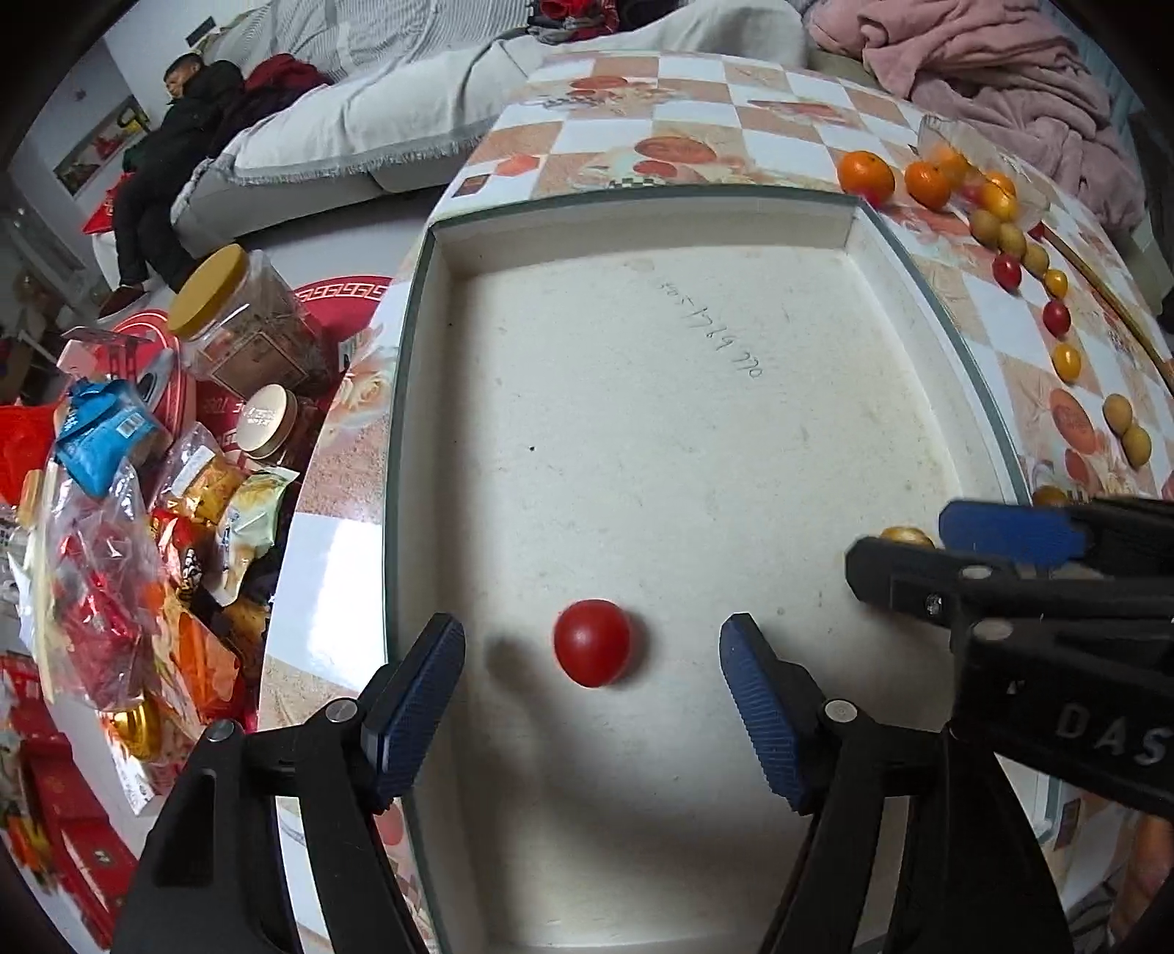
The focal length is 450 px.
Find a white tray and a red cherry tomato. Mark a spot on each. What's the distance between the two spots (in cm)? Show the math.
White tray: at (660, 213), depth ≈ 17.3 cm
Red cherry tomato: at (591, 652), depth ≈ 11.3 cm
Offset in the image plane ≈ 17.1 cm
Depth offset = 17.3 - 11.3 = 6.0 cm
Straight-line distance = √(offset in the image plane² + depth offset²) = √(17.1² + 6.0²) = 18.1 cm
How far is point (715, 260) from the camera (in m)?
0.182
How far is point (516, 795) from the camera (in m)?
0.118
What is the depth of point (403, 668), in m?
0.087
